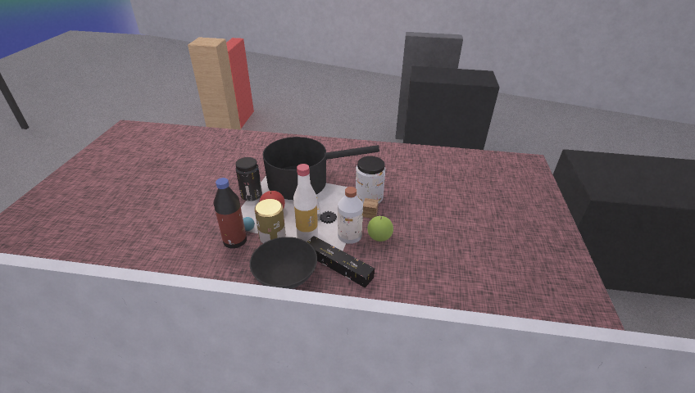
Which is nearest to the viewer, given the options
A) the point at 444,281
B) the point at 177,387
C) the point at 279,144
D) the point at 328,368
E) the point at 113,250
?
the point at 328,368

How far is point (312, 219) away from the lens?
1.06 meters

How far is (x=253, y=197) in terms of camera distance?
123.4cm

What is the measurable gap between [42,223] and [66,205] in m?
0.09

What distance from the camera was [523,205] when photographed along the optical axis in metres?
1.25

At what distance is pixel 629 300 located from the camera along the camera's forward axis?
2071 millimetres

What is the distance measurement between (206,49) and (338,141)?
1.54m

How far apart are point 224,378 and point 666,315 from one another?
2.25m

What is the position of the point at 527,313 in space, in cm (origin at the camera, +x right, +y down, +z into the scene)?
(41.9, 27.2, 93.0)

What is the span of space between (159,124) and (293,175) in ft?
2.58

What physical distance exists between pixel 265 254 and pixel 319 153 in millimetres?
440

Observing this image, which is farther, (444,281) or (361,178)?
(361,178)

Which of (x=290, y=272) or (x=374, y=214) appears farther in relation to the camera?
(x=374, y=214)

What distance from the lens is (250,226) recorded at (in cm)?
111.8

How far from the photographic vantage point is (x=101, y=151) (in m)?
1.47

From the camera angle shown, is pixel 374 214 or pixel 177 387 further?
pixel 374 214

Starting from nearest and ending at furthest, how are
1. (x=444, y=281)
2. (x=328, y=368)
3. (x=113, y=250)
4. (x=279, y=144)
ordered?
1. (x=328, y=368)
2. (x=444, y=281)
3. (x=113, y=250)
4. (x=279, y=144)

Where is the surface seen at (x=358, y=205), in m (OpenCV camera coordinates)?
(0.029, 0.022, 1.042)

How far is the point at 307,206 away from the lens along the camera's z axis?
1.03m

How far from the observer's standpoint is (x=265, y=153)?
1.28 metres

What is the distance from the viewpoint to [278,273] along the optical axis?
1012 mm

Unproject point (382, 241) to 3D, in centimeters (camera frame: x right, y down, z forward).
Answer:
(9.5, 12.2, 109.3)

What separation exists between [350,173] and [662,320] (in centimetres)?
180.4
